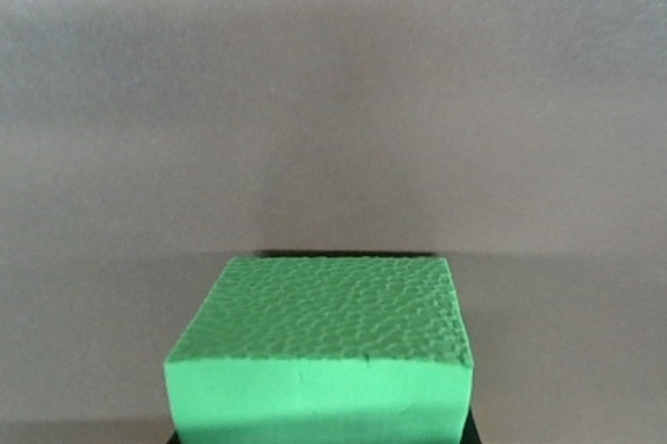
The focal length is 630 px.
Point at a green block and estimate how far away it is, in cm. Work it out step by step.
Pixel: (321, 371)
Edges: (172, 415), (465, 415)
Span in pixels = 465 - 172 = 293 px
True span ≈ 5.6 cm
Distance from the camera = focal length * true span / span in pixels = 630 * 5.6 / 293 = 12.0 cm
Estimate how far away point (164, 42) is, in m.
0.166
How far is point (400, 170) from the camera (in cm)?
17.2
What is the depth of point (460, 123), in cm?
16.7
